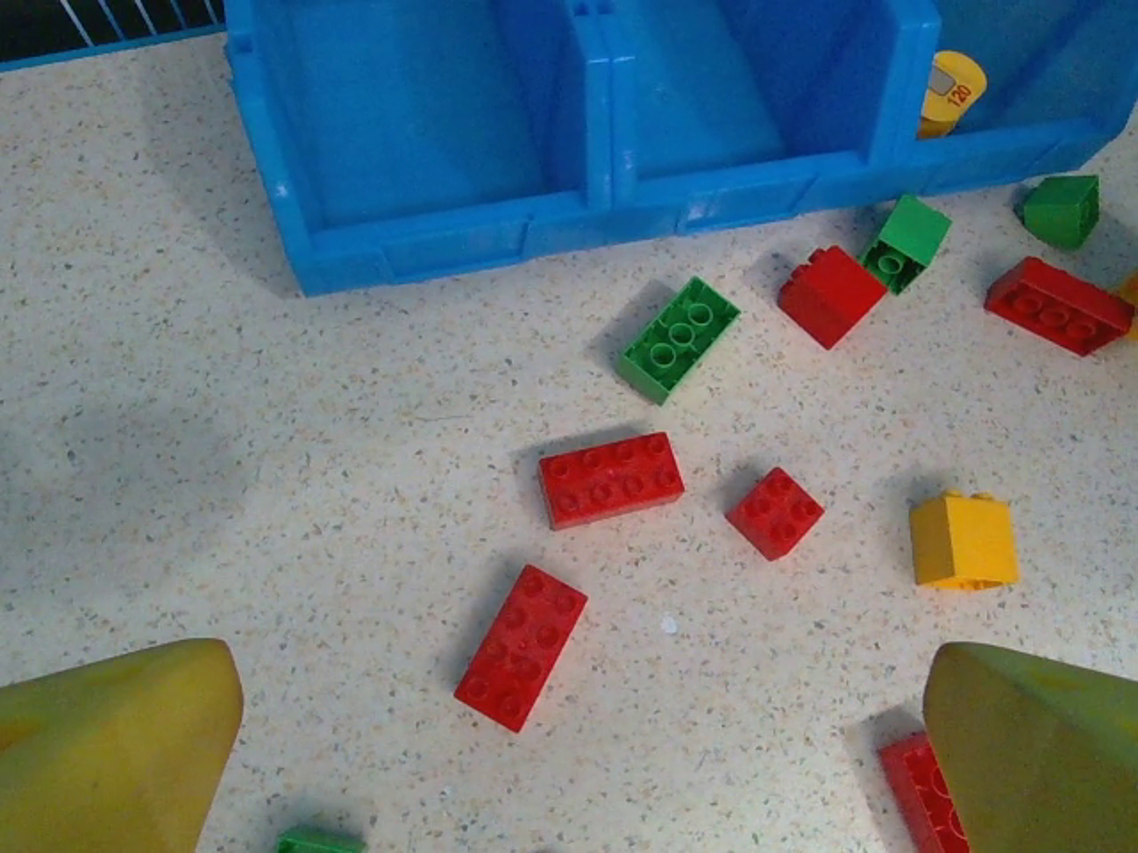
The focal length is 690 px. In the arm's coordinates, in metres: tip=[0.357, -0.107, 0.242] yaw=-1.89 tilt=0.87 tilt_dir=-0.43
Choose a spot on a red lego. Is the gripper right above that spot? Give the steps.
Red lego: at (521, 645)
Spot straight below the gripper: (515, 700)
Offset right in the picture ≈ 0.002 m
Offset up in the picture ≈ 0.022 m
Picture right, in the arm's axes = (cos(yaw), sin(yaw)) = (cos(-1.89), sin(-1.89)) = (-0.314, -0.949)
Picture up, in the arm's axes = (-sin(yaw), cos(yaw)) = (0.949, -0.314)
Move = offset right · picture right + offset up · picture up = 0.002 · (-0.314, -0.949) + 0.022 · (0.949, -0.314) = (0.020, -0.009) m
Goal = tip + move = (0.357, -0.107) + (0.020, -0.009) = (0.377, -0.116) m
Distance to move = √(0.020² + (-0.009)²) = 0.022 m
Lined up (within 0.02 m)? 0.022 ≥ 0.02, so no
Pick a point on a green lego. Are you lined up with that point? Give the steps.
Green lego: at (678, 336)
Spot straight below the gripper: (515, 700)
Offset right in the picture ≈ 0.076 m
Offset up in the picture ≈ 0.177 m
Picture right, in the arm's axes = (cos(yaw), sin(yaw)) = (cos(-1.89), sin(-1.89)) = (-0.314, -0.949)
Picture up, in the arm's axes = (-sin(yaw), cos(yaw)) = (0.949, -0.314)
Move = offset right · picture right + offset up · picture up = 0.076 · (-0.314, -0.949) + 0.177 · (0.949, -0.314) = (0.144, -0.128) m
Goal = tip + move = (0.357, -0.107) + (0.144, -0.128) = (0.501, -0.235) m
Distance to move = √(0.144² + (-0.128)²) = 0.193 m
Lined up (within 0.02 m)? 0.193 ≥ 0.02, so no
